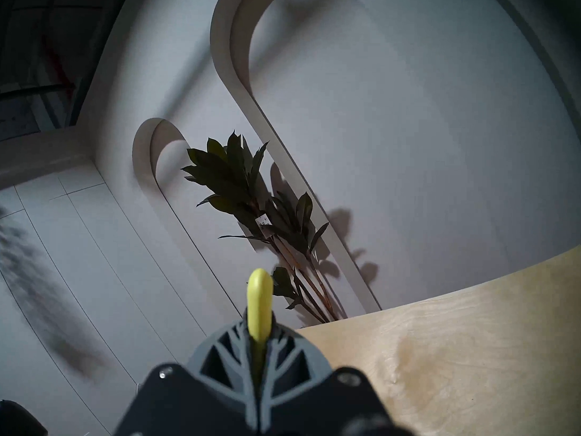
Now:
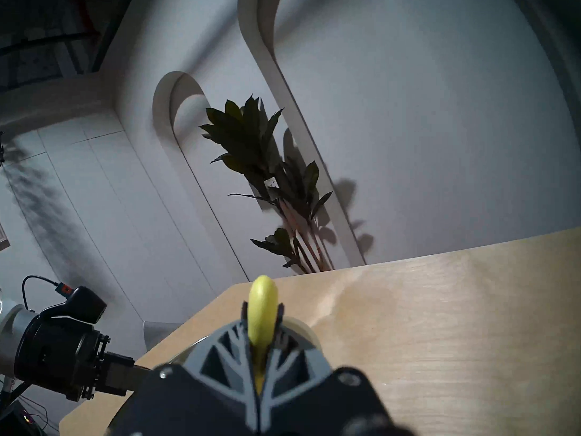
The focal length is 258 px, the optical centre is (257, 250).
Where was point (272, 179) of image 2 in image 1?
[264, 216]
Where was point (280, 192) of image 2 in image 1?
[273, 229]
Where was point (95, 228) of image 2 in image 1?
[78, 286]
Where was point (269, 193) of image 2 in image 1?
[261, 231]
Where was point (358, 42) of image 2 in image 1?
[335, 68]
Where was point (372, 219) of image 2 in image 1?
[373, 246]
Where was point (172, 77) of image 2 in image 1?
[150, 125]
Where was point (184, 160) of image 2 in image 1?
[169, 207]
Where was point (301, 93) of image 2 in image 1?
[283, 127]
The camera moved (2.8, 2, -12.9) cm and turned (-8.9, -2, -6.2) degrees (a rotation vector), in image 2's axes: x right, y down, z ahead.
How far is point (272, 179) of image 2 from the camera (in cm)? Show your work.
Match in image 1: (264, 216)
Lens distortion: small
Corrected for the turn = (264, 216) rotated by (8.9, 2, 6.2) degrees = (279, 176)
Disparity in x = 279 - 272 = 7 px, too small to triangulate
Estimated depth ≈ 154.1 cm
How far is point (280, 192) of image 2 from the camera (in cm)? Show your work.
Match in image 1: (273, 229)
Lens distortion: small
Corrected for the turn = (273, 229) rotated by (8.9, 2, 6.2) degrees = (287, 190)
Disparity in x = 287 - 280 = 7 px, too small to triangulate
Estimated depth ≈ 151.3 cm
